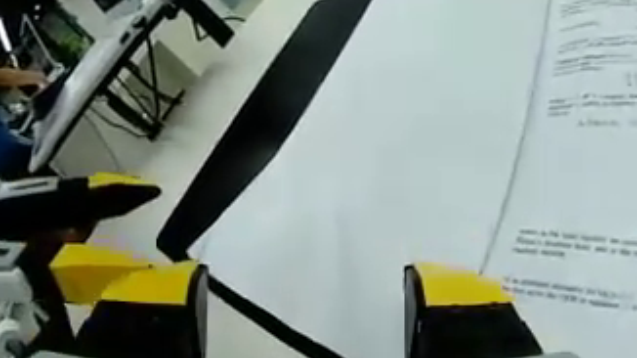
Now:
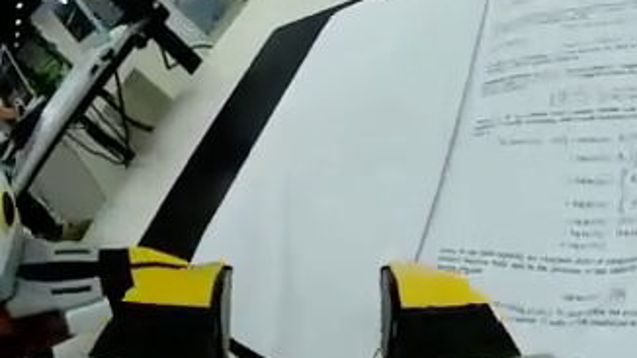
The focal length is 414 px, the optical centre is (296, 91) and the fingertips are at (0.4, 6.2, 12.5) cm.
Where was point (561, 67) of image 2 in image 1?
[635, 50]
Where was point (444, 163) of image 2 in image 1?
[519, 142]
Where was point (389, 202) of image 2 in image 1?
[459, 180]
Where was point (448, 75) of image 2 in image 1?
[515, 53]
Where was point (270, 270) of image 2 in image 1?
[320, 245]
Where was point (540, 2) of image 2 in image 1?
out of view
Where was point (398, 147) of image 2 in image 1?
[466, 124]
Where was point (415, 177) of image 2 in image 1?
[486, 155]
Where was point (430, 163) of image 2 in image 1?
[503, 142]
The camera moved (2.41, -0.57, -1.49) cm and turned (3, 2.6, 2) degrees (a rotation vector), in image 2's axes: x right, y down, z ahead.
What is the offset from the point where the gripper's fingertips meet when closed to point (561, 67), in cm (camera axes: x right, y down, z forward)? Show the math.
In image 1: (635, 50)
Lens distortion: too large to triangulate
Depth ~ 17.0 cm
Right of the camera ~ 12.8 cm
Down from the camera ~ -1.2 cm
Offset = (right, down, depth) - fingertips = (12.8, -1.2, 17.0) - (0.4, 6.2, 12.5) = (12.4, -7.4, 4.5) cm
Would the fingertips close on that exact spot? no
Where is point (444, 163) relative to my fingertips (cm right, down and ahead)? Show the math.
In image 1: (519, 142)
Lens distortion: too large to triangulate
Depth ~ 18.6 cm
Right of the camera ~ 7.0 cm
Down from the camera ~ 3.4 cm
Offset = (right, down, depth) - fingertips = (7.0, 3.4, 18.6) - (0.4, 6.2, 12.5) = (6.6, -2.8, 6.1) cm
Would the fingertips close on that exact spot? no
